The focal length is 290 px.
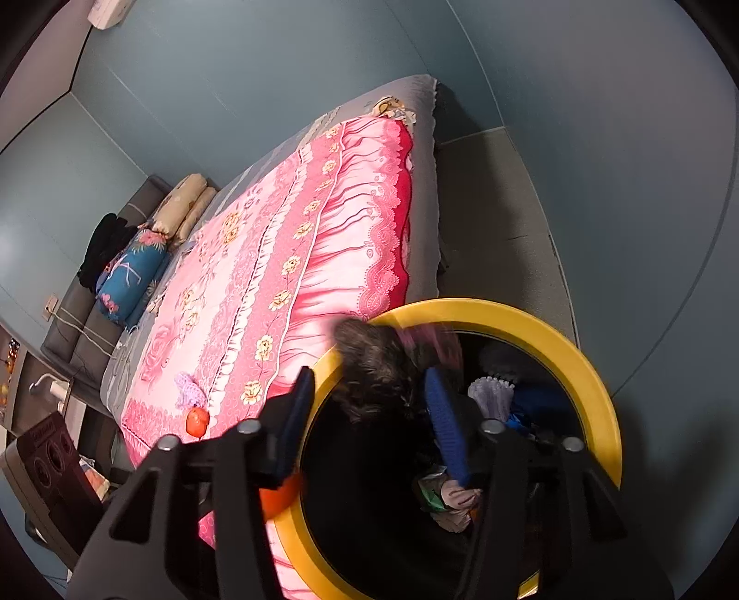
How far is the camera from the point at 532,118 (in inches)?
21.58

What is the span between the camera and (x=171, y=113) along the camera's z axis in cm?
135.9

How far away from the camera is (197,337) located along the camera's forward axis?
0.639 metres

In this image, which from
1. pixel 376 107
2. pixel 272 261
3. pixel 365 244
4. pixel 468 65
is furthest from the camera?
pixel 468 65

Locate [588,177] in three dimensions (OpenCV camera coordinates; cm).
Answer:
(33.8, -19.1, 31.4)

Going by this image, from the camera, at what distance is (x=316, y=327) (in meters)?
0.391

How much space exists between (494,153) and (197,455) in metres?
1.487

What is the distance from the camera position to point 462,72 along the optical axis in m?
1.043

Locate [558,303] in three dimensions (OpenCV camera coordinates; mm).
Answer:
(519, 11, 668)

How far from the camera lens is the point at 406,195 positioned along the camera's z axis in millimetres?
505

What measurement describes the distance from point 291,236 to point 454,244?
0.618 m

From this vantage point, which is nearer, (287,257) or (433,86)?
(287,257)

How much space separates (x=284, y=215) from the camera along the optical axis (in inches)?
26.63

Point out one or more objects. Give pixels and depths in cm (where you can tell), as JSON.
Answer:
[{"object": "crumpled black bag", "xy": [384, 369]}, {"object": "floor strip", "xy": [498, 207], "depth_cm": 97.2}]

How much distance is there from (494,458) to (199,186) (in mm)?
2367

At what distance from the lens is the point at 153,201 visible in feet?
6.108

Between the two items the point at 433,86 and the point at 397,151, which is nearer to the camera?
the point at 397,151

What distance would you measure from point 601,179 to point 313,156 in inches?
30.50
